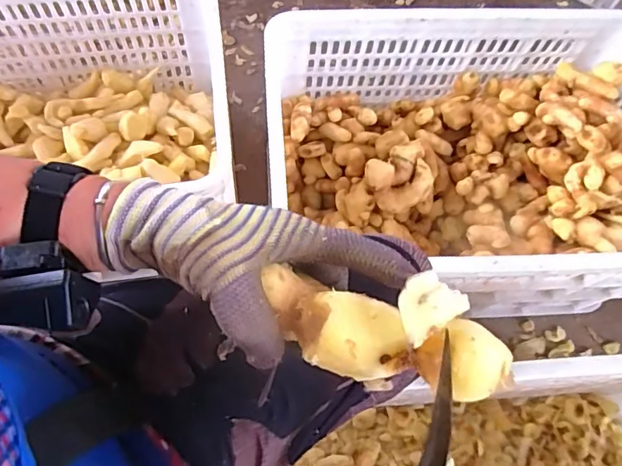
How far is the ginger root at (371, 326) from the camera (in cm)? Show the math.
Endpoints: (271, 307), (508, 349)
Real size: about 12.4 cm
Size in pixels = sqrt((508 - 271)^2 + (349 - 307)^2) = 241 px
Focal length: about 500 px
Distance from the camera = focal length * real size / size in pixels = 500 * 12.4 / 241 = 25.7 cm
